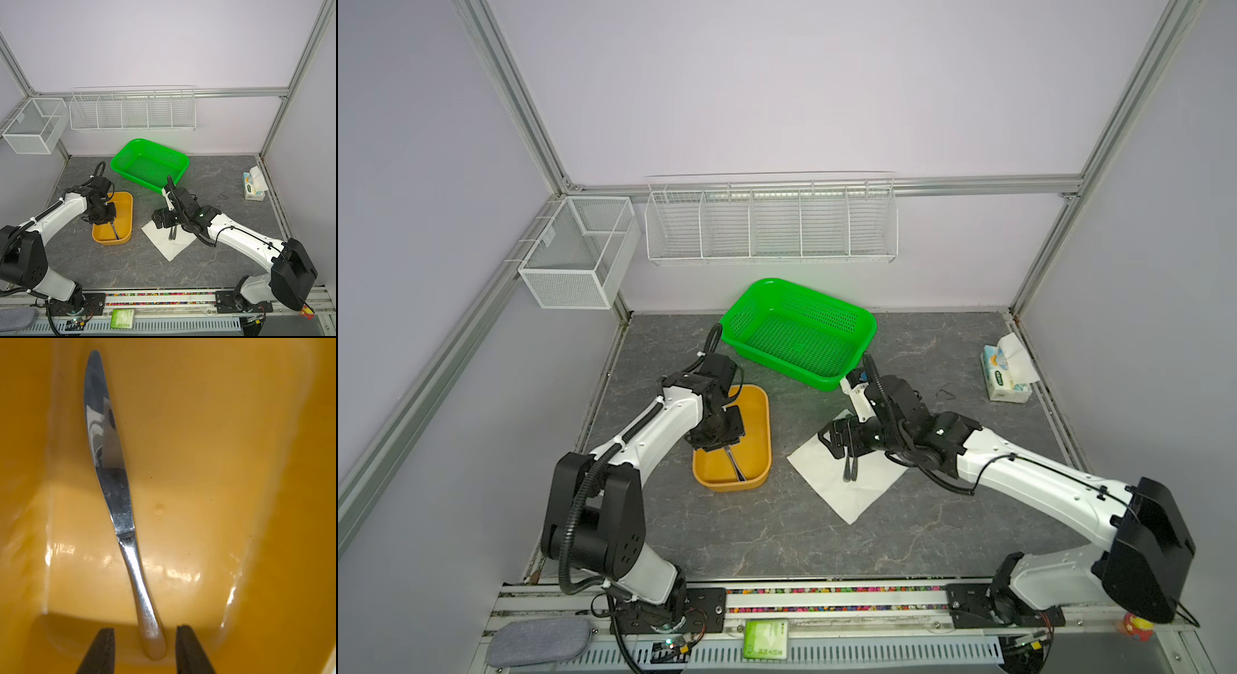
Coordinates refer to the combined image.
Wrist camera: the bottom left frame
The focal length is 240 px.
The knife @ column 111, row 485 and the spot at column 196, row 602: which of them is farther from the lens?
the spot at column 196, row 602
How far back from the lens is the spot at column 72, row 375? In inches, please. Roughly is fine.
approximately 5 in
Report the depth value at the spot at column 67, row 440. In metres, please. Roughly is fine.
approximately 0.13 m
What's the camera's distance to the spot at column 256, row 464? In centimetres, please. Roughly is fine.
approximately 15 cm
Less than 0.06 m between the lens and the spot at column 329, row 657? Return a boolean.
false
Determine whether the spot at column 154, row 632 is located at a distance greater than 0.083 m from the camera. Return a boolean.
true
